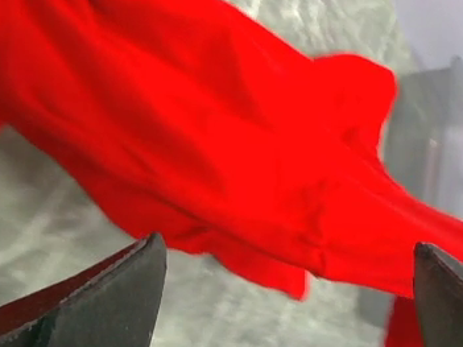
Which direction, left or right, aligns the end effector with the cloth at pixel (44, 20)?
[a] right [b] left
b
